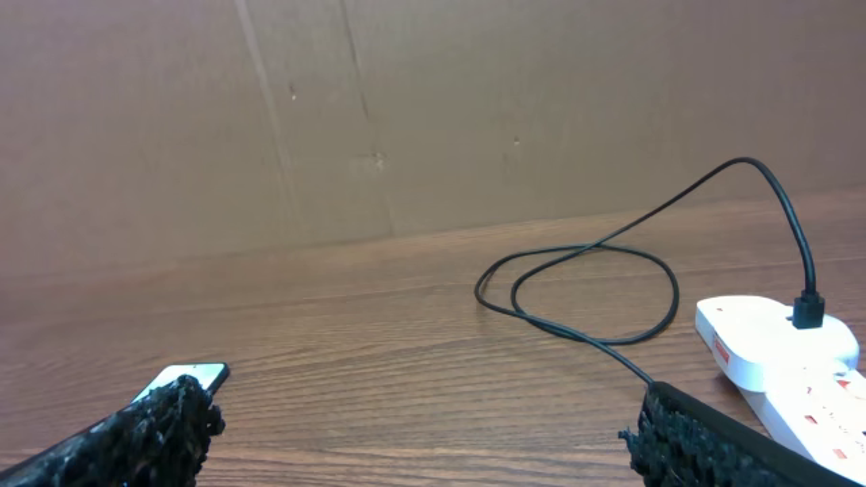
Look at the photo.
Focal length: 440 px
Query: left or right: which way does the phone at [211, 372] go to reach the white adapter at [789, 365]?
Result: Right.
Query: Is the phone at [211, 372] farther from or closer to the camera than the white adapter at [789, 365]? State which.
Result: Farther.
